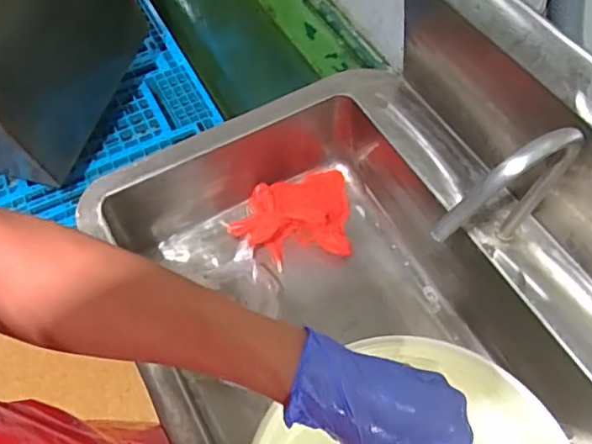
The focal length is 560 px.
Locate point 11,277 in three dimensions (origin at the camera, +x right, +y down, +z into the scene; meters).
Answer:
(-0.180, 0.035, 0.354)

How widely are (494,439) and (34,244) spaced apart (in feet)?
1.70

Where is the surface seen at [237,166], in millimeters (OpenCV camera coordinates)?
(-99, -94, 954)

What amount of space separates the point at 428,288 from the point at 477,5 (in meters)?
0.46

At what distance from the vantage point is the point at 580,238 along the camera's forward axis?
70.2 cm

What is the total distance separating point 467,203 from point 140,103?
1593 millimetres

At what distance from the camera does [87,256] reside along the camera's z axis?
36.8 centimetres

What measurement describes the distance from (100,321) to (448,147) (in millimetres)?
630

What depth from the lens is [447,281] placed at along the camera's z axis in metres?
0.94

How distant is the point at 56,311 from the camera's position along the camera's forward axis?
1.175ft

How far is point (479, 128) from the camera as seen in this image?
78.0cm

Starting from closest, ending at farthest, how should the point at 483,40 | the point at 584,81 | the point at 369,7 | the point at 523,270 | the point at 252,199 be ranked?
the point at 584,81
the point at 483,40
the point at 523,270
the point at 252,199
the point at 369,7

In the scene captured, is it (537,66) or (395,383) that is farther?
(537,66)

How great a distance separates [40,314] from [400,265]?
683mm

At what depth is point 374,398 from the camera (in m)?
0.38

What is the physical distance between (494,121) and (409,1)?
19.9 centimetres

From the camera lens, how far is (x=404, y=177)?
1018 mm

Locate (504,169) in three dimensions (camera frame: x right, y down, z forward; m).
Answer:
(0.197, -0.050, 0.532)

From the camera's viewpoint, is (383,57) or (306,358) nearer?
(306,358)

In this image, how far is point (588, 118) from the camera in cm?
56.6

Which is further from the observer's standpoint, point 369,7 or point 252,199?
point 369,7

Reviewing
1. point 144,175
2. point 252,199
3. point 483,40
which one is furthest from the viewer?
point 252,199

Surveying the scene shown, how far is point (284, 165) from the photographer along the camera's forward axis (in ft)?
3.32
